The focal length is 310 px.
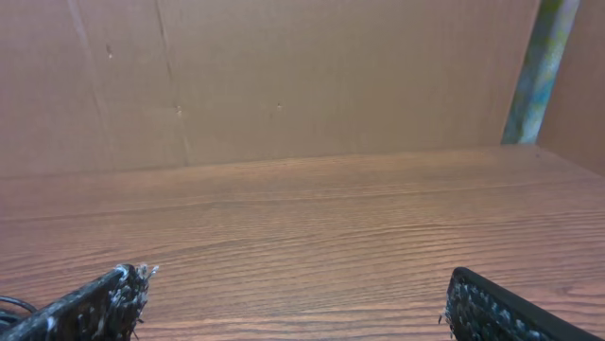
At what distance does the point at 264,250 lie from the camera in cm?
38.6

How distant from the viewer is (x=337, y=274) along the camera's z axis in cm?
34.6

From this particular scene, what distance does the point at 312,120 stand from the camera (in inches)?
24.12

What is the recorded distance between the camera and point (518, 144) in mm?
657

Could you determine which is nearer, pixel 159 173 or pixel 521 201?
pixel 521 201

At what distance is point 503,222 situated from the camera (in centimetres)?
41.7

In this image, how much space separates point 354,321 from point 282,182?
0.969ft

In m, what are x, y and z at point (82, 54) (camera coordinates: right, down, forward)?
(-0.383, -0.201, 0.535)

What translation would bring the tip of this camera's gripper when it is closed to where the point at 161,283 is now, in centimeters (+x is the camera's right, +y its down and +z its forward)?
(-15.6, 9.4, 24.7)

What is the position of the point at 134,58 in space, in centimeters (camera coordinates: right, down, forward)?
(-29.5, -19.7, 54.3)

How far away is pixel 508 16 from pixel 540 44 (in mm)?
92

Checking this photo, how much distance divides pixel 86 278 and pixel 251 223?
0.675 ft

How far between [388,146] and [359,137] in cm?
6.6

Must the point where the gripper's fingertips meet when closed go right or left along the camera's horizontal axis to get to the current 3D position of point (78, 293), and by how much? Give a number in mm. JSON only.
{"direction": "left", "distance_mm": 51}

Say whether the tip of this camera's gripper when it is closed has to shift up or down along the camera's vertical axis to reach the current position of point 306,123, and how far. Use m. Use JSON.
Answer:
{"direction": "up", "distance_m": 0.125}

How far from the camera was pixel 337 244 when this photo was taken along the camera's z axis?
1.277ft

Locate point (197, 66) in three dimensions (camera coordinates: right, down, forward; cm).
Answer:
(-18.7, -18.6, 55.6)

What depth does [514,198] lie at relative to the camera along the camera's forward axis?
0.467 meters

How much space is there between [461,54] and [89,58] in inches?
26.86

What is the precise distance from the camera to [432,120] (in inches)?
24.82

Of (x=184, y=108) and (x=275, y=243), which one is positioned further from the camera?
(x=184, y=108)

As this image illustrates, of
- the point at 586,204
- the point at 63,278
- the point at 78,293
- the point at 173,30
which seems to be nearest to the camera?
the point at 78,293

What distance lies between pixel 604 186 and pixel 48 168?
1.011m

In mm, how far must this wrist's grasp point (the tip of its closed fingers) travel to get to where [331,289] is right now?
252

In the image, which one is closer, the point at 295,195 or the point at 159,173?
the point at 295,195

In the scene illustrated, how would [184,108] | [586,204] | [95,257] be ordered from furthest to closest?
[184,108] > [586,204] > [95,257]

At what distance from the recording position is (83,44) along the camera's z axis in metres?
0.529
